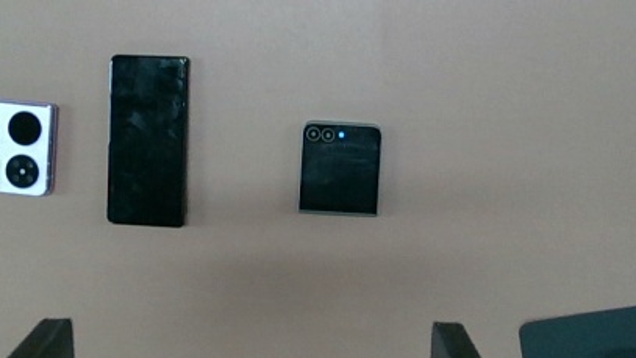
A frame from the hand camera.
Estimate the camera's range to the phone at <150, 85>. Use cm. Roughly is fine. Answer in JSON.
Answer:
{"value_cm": 55}
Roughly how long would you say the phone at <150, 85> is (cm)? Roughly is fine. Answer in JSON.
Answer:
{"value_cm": 15}
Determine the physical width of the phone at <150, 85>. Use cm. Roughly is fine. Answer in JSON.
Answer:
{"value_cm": 7}
